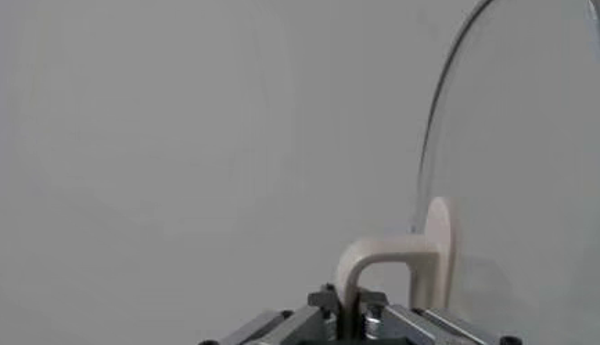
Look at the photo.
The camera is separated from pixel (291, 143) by 59 centimetres.
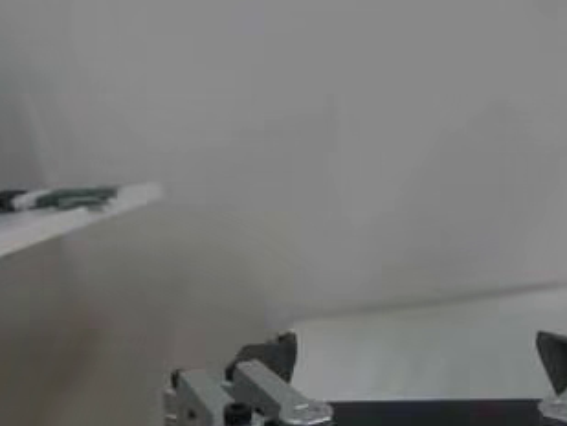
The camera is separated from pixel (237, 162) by 76 centimetres.
